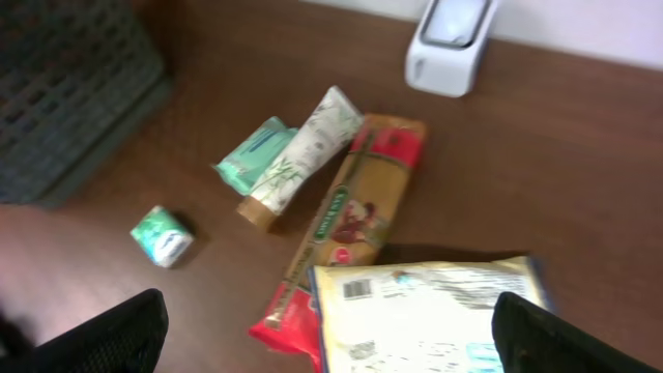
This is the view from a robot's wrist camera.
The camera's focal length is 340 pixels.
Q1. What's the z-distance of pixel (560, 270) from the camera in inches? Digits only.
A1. 13.2

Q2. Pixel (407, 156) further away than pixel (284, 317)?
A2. Yes.

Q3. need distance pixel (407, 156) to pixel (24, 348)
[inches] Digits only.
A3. 22.1

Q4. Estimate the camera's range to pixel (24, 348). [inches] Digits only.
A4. 17.4

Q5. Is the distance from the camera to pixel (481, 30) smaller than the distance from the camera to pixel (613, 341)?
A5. No.

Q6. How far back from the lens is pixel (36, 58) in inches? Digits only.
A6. 17.8

